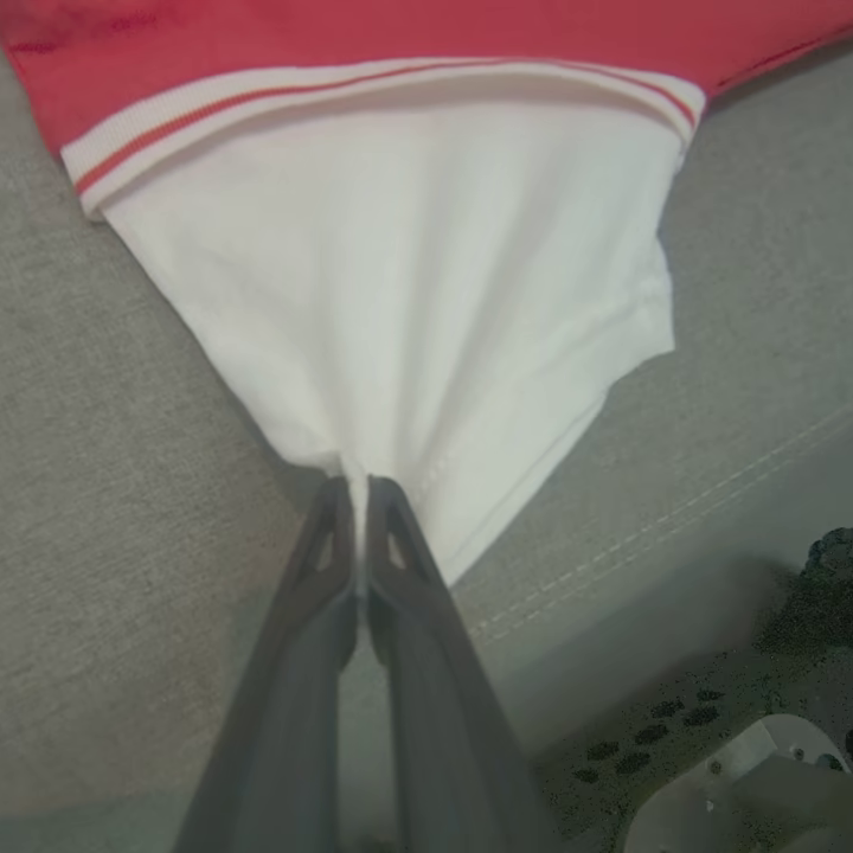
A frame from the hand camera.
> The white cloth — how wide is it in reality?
0.111 meters
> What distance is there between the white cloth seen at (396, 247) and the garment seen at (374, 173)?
0.021 meters
